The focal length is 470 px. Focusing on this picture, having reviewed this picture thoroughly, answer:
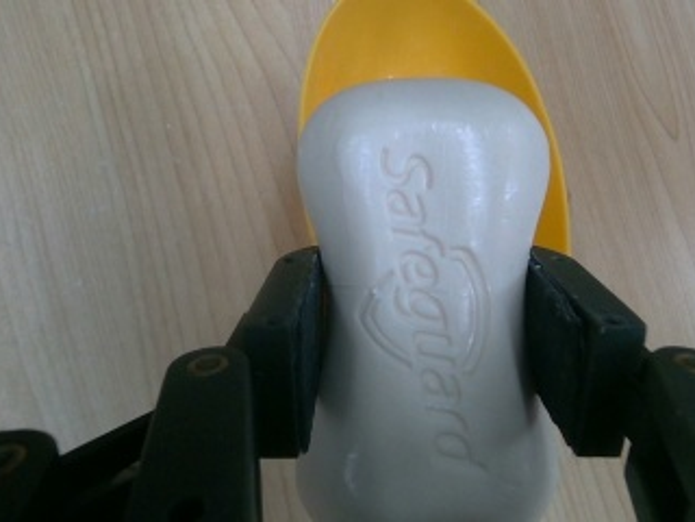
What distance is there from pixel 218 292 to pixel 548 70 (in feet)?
0.535

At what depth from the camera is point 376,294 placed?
0.084m

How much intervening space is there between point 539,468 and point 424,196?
5.3 cm

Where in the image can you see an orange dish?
[435, 48]

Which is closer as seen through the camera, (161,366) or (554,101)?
(161,366)

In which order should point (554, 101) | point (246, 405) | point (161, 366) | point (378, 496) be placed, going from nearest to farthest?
point (246, 405), point (378, 496), point (161, 366), point (554, 101)

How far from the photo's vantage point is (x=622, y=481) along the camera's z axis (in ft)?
0.593

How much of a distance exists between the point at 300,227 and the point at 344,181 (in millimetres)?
98

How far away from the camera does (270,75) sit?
18.5 cm

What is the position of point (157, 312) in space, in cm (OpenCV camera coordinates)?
(-6.7, 1.8, 17.3)

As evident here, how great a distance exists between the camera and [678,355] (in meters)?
0.066

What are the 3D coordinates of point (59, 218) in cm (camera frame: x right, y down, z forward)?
(-10.1, -1.5, 17.4)

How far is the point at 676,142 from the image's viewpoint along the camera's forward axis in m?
0.197

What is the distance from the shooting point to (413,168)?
8.2 cm

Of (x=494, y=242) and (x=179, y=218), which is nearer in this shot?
(x=494, y=242)

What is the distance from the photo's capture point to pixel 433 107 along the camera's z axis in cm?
8.2

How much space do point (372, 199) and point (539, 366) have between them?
43 mm

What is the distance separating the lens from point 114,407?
0.169 meters
